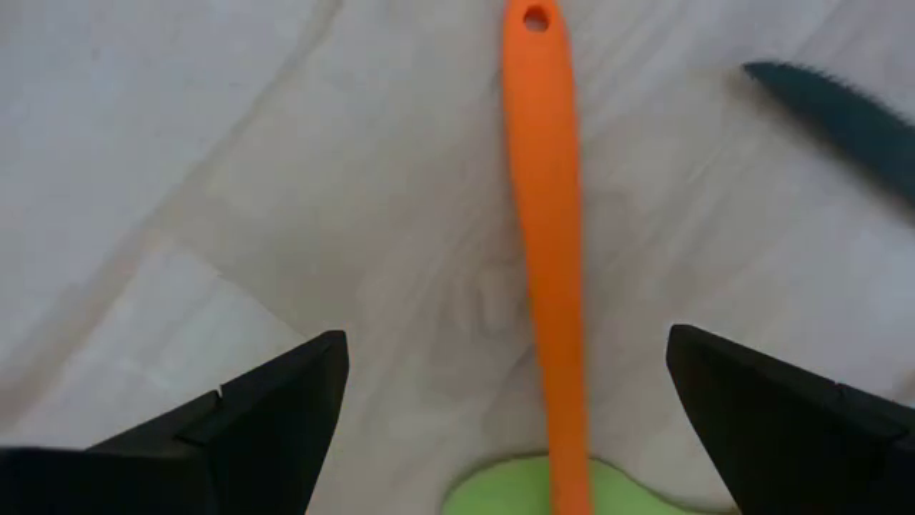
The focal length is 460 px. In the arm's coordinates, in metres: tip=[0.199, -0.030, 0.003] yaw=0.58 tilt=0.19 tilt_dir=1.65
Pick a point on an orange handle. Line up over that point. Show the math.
Orange handle: pixel (551, 245)
Where the gripper would land: (493, 321)
Error right in the picture ≈ 0.013 m
Error up in the picture ≈ 0.022 m
Picture right, in the arm's axes = (cos(yaw), sin(yaw)) = (cos(0.58), sin(0.58)) = (0.836, 0.548)
Picture up, in the arm's axes = (-sin(yaw), cos(yaw)) = (-0.548, 0.836)
Move = error right * picture right + error up * picture up = 0.013 * (0.836, 0.548) + 0.022 * (-0.548, 0.836) = (-0.001, 0.026) m
Goal = tip + move = (0.199, -0.030) + (-0.001, 0.026) = (0.198, -0.004) m
Distance to move = sqrt((-0.001)^2 + 0.026^2) = 0.026 m
Lined up already (within 0.02 m)? 0.026 >= 0.02, so no
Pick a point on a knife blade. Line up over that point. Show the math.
Knife blade: pixel (838, 106)
Where the gripper would land: (493, 321)
Error right in the picture ≈ 0.088 m
Error up in the picture ≈ 0.056 m
Picture right, in the arm's axes = (cos(yaw), sin(yaw)) = (cos(0.58), sin(0.58)) = (0.836, 0.548)
Picture up, in the arm's axes = (-sin(yaw), cos(yaw)) = (-0.548, 0.836)
Move = error right * picture right + error up * picture up = 0.088 * (0.836, 0.548) + 0.056 * (-0.548, 0.836) = (0.043, 0.095) m
Goal = tip + move = (0.199, -0.030) + (0.043, 0.095) = (0.242, 0.065) m
Distance to move = sqrt(0.043^2 + 0.095^2) = 0.104 m
Lined up already (within 0.02 m)? 0.104 >= 0.02, so no
